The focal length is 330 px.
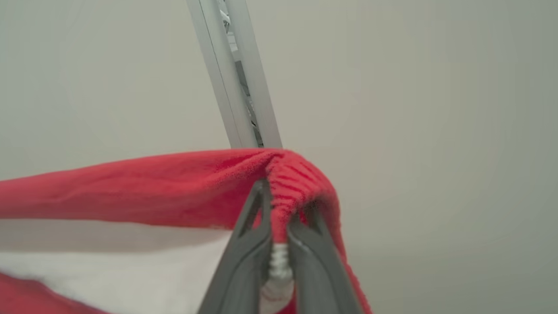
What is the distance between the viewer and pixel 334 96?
0.429 meters

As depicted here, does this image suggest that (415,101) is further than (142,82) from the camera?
No

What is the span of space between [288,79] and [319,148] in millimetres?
106

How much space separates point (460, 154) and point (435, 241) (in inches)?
4.95

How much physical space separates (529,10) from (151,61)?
49.1 cm

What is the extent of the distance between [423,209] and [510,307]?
176mm

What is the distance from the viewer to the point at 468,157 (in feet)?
1.277

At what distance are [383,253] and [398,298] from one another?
0.260 ft

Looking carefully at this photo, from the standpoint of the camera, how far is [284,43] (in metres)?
0.432

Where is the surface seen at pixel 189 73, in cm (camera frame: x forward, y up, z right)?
(49.1, 12.6, -13.7)

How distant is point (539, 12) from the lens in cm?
32.1

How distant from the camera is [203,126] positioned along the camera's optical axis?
510 mm

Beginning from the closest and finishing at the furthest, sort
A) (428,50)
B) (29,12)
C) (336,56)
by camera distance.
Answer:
1. (428,50)
2. (336,56)
3. (29,12)

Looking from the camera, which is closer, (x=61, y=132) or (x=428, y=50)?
(x=428, y=50)

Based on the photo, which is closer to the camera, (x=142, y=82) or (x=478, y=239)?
(x=478, y=239)

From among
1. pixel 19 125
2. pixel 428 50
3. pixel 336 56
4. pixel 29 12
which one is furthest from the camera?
pixel 19 125

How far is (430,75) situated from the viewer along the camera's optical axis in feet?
1.239

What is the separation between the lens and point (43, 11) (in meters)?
0.486

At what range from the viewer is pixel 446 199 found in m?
0.415

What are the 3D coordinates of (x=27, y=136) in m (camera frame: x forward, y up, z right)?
(0.570, 0.037, -0.453)

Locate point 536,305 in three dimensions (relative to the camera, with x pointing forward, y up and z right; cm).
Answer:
(41.1, -19.2, 33.3)

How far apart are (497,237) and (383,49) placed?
275 mm

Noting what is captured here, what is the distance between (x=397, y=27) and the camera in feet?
1.230
